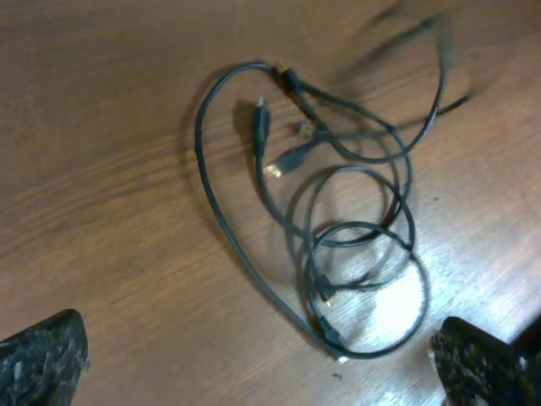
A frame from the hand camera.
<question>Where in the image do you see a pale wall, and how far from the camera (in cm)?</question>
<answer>Can't see any pale wall.</answer>
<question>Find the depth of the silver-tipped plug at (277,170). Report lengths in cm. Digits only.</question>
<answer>33.9</answer>
